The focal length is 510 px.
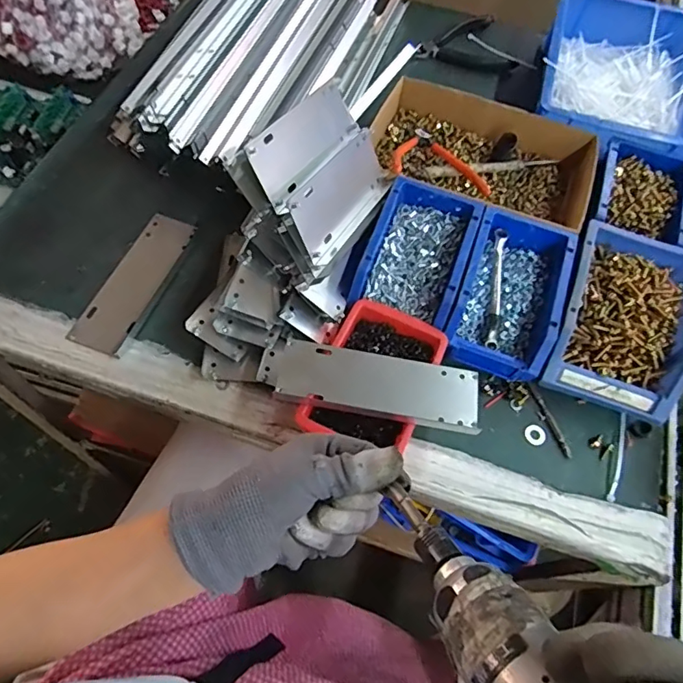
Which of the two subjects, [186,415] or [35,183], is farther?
[35,183]

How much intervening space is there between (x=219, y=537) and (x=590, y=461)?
376 millimetres

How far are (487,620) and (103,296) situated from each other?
486mm

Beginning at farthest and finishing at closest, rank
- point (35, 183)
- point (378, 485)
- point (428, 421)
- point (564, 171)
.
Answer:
point (564, 171)
point (35, 183)
point (428, 421)
point (378, 485)

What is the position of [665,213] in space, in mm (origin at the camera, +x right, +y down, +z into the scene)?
(372, -147, 585)

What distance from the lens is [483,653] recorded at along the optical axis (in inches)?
7.78

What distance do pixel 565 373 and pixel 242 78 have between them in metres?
0.499

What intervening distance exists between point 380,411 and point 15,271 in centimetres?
42.1

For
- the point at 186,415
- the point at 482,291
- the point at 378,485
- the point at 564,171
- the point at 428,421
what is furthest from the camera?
the point at 564,171

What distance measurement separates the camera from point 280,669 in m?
0.544

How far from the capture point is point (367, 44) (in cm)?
76.1

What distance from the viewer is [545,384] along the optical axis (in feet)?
1.662

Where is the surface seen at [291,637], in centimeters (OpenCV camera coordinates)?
(-6.4, 38.2, 65.7)

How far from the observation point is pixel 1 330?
0.515 meters

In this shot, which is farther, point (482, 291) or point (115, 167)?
point (115, 167)

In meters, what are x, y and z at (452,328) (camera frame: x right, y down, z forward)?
(0.110, -0.013, 0.502)

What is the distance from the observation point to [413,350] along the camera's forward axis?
0.501 meters

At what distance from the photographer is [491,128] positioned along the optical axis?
66.3 cm

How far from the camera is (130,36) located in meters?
0.775

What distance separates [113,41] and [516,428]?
784 mm

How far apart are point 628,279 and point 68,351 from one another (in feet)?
1.849

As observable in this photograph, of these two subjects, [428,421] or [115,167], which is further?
[115,167]

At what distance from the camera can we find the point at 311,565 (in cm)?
112.4
